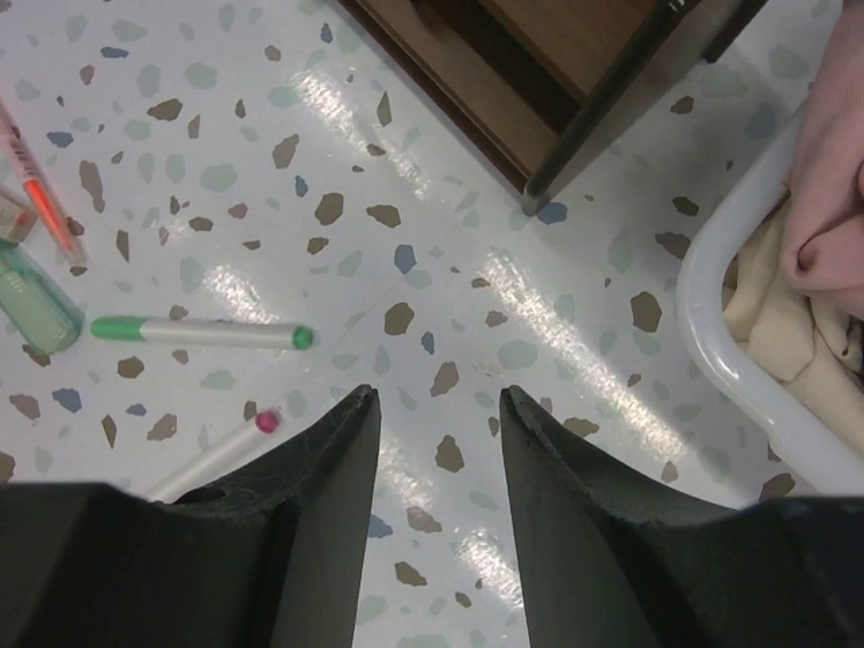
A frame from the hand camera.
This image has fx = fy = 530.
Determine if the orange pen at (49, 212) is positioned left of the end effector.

Yes.

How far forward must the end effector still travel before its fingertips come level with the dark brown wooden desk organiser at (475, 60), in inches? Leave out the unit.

6.5

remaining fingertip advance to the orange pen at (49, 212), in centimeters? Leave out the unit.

15.7

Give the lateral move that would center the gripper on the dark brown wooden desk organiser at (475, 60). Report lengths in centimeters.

right by 1.6

